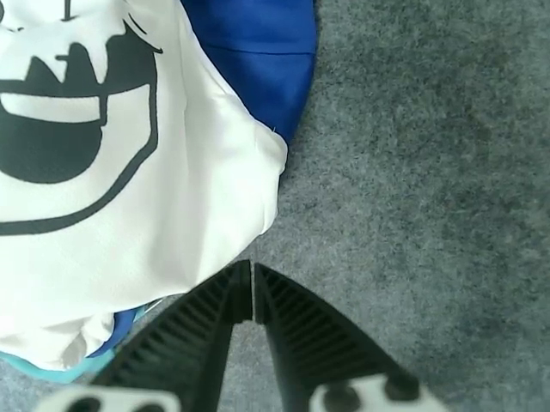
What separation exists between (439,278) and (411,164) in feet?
0.25

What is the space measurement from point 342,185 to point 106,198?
141 mm

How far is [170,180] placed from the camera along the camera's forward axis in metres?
0.16

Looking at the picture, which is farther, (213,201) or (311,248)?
(311,248)

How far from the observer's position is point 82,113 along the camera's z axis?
0.14 m

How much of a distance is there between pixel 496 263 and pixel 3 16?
287 mm

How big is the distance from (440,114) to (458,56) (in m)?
0.03

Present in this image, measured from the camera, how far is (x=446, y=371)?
10.12 inches

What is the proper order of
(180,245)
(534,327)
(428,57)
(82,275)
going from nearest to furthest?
(82,275), (180,245), (428,57), (534,327)

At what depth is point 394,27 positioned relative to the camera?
21.9cm

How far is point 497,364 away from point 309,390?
0.23 meters

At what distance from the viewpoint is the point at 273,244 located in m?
0.25

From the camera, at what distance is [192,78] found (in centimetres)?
18.3

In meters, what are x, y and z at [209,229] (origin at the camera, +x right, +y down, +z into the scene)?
(-0.030, 0.011, 0.181)

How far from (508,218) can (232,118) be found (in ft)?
0.58

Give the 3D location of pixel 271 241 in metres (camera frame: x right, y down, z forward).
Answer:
(-0.002, 0.022, 0.247)

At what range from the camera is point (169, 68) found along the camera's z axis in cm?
16.4

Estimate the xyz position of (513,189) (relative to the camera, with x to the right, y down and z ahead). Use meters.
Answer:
(0.142, -0.011, 0.231)

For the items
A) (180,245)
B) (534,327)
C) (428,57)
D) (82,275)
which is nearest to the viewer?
(82,275)

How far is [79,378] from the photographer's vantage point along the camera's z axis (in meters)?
0.27

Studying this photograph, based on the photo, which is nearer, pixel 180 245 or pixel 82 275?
pixel 82 275

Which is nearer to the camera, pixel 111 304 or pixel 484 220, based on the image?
pixel 111 304

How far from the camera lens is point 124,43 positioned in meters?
0.14
